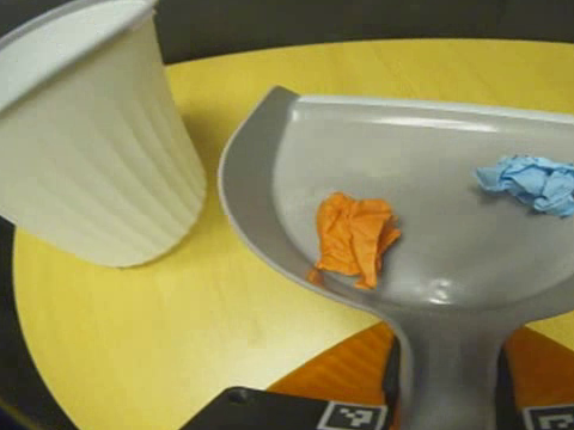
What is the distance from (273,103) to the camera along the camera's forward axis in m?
0.203

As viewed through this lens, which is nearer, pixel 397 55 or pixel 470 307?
pixel 470 307

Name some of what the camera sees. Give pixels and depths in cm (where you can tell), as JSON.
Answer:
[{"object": "bin", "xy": [69, 127]}, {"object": "yellow tabletop", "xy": [171, 330], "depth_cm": 26.6}, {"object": "dustpan", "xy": [458, 234], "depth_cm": 15.6}]

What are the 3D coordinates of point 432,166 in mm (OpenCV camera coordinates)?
(71, -27, 176)

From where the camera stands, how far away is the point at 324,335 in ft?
0.807

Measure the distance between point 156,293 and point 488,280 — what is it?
243 mm

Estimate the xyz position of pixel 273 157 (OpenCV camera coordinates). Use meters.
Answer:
(-0.008, -0.033, 0.200)

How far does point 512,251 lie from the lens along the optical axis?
0.467ft

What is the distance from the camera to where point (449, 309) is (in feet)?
0.432

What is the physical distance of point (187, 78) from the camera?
1.582 ft

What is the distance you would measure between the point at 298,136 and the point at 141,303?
0.635 ft

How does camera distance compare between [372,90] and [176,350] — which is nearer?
[176,350]

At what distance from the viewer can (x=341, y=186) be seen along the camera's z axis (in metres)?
0.185

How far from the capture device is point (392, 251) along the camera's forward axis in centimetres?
16.4

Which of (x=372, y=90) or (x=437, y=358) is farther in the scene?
(x=372, y=90)

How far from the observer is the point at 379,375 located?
0.098 m

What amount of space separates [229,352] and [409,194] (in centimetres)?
17.4

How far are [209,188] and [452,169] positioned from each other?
9.06 inches
